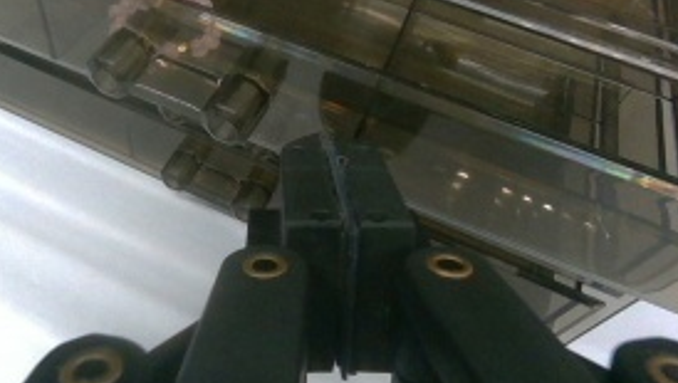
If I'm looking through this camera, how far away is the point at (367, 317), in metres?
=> Approx. 0.081 m
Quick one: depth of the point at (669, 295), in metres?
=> Approx. 0.100 m
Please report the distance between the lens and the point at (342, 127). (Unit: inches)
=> Approx. 3.9 in
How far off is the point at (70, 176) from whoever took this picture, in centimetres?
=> Approx. 17.9 cm
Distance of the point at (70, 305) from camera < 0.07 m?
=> No
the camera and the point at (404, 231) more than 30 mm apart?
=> Yes
